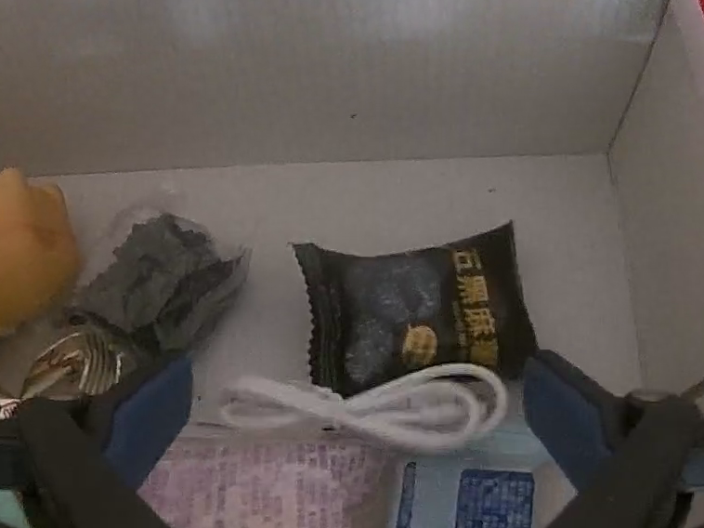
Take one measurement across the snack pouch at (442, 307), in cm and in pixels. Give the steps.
Real size ≈ 6.0 cm
Edge pixels: (310, 321), (523, 300)
Apparent size = √((523 - 310)² + (321 - 300)²) = 214 px
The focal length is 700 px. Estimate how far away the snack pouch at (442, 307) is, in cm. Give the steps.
Depth = focal length × real size / apparent size = 700 × 6.0 / 214 = 19.6 cm
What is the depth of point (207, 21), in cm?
18.7
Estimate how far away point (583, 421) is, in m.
0.103
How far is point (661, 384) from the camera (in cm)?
18.6
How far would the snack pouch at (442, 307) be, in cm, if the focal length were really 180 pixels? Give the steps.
Depth = focal length × real size / apparent size = 180 × 6.0 / 214 = 5.0 cm
